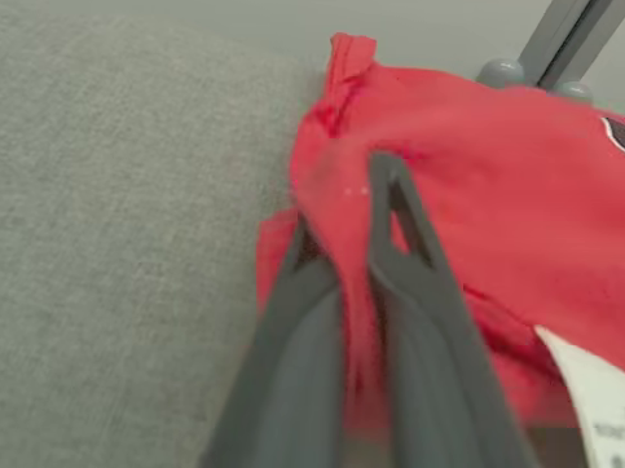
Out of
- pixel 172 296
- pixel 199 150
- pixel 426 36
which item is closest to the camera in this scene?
pixel 172 296

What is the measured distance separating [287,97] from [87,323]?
126mm

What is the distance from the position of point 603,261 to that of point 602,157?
56 millimetres

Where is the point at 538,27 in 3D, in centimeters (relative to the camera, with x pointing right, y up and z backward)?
(20.0, 18.1, -52.4)

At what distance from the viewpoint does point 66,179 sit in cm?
19.9

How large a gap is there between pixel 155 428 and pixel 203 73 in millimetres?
146

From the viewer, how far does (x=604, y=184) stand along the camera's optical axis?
0.756ft

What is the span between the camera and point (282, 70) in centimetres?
27.1

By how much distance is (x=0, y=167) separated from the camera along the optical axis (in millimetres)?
196

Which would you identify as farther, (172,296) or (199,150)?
(199,150)

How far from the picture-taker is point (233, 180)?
21.6 cm

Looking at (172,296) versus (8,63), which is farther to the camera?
(8,63)

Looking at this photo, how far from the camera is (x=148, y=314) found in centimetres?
17.6

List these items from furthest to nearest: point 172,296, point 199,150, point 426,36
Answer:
point 426,36
point 199,150
point 172,296

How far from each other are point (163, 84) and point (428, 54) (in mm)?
380

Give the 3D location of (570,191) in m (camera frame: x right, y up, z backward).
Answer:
(0.094, 0.015, -0.225)

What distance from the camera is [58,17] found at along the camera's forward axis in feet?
0.84

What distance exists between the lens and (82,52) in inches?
9.61

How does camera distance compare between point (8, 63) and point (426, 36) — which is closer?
point (8, 63)

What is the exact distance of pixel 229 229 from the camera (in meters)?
0.20

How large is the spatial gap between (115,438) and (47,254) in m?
0.06

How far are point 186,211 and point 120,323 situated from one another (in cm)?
4.3

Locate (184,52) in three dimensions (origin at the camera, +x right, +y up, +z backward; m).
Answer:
(-0.053, 0.076, -0.261)
